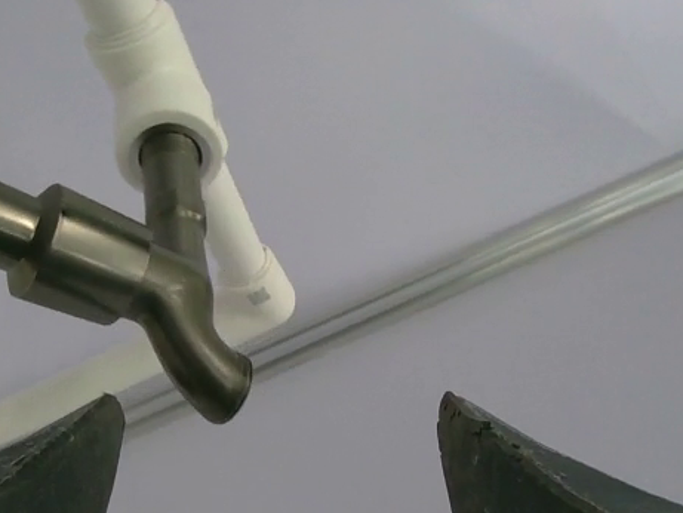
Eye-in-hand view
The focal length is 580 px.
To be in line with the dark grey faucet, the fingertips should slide 1.9 inches to the left.
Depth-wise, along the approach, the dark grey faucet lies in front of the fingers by 0.9 inches.
